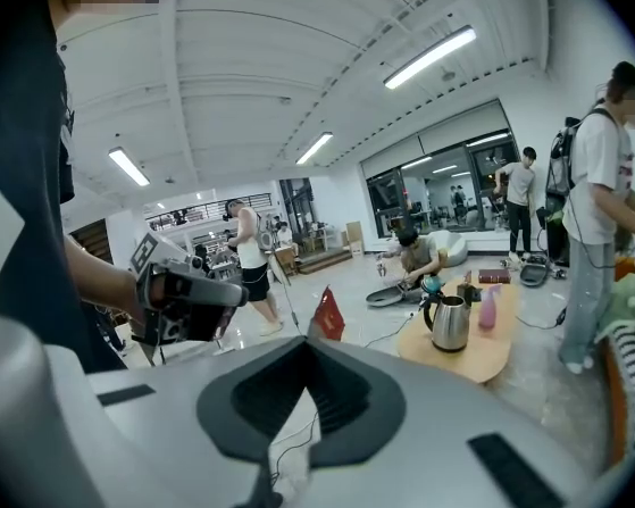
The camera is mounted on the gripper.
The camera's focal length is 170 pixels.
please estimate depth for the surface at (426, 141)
2.83 m
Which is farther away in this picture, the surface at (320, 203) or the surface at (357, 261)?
the surface at (320, 203)
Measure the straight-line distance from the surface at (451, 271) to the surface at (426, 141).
2.62 m
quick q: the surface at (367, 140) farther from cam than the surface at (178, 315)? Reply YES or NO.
YES
